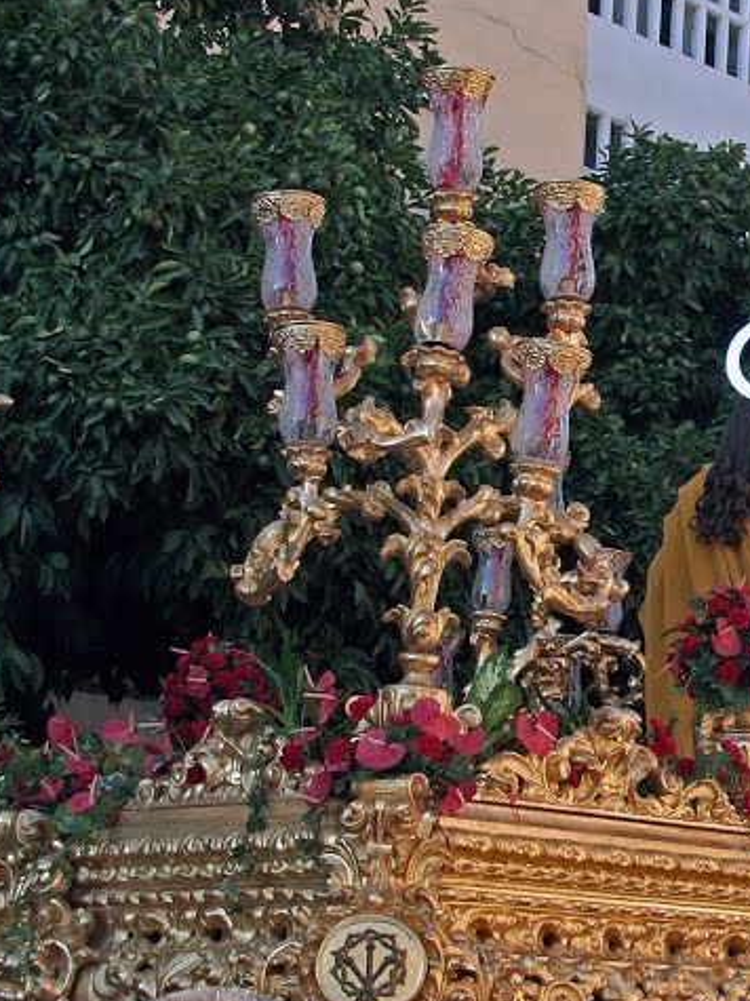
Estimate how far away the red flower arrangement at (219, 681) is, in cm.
555.5
